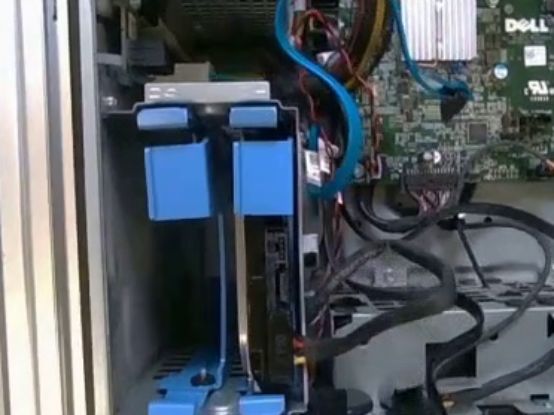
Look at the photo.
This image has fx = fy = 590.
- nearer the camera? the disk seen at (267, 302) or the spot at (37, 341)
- the disk seen at (267, 302)
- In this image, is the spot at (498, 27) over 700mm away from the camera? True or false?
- false
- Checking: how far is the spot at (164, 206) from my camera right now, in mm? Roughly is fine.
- 212mm
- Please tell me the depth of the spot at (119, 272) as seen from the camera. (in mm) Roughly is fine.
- 228mm
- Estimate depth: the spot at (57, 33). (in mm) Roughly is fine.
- 366mm
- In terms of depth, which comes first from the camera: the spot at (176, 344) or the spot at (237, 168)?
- the spot at (237, 168)
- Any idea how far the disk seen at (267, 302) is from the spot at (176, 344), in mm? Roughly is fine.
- 111mm
